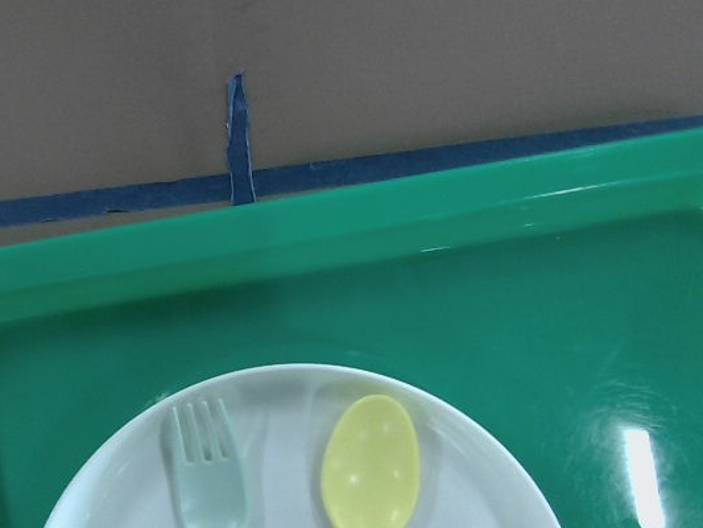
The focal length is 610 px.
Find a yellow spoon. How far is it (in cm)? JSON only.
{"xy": [369, 463], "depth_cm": 21.0}
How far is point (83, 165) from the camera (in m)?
0.22
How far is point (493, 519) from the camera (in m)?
0.21
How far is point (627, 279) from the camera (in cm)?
22.0
